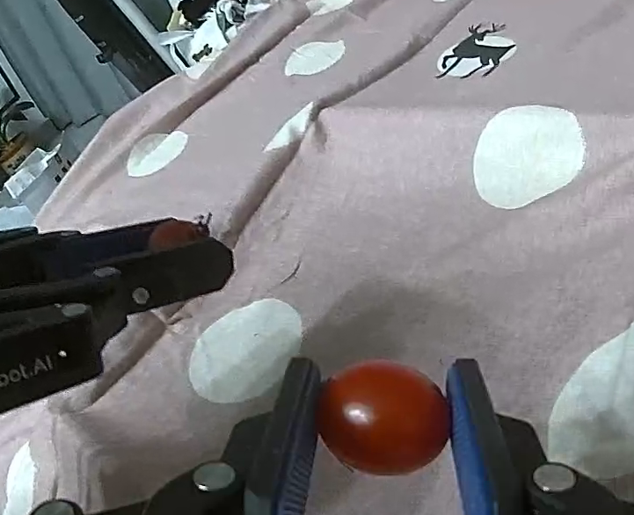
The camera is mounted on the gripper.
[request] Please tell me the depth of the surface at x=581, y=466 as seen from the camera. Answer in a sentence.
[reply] Seen from the camera, the surface at x=581, y=466 lies at a depth of 15.5 cm.
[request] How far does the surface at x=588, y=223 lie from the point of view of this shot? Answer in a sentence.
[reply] From where the picture was taken, the surface at x=588, y=223 is about 24.1 cm away.
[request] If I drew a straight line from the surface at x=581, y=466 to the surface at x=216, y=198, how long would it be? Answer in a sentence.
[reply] The straight-line distance between the surface at x=581, y=466 and the surface at x=216, y=198 is 34.1 cm.
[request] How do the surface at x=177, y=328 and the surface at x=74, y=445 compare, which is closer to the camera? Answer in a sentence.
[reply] Of the surface at x=177, y=328 and the surface at x=74, y=445, nearest the camera position is the surface at x=74, y=445.
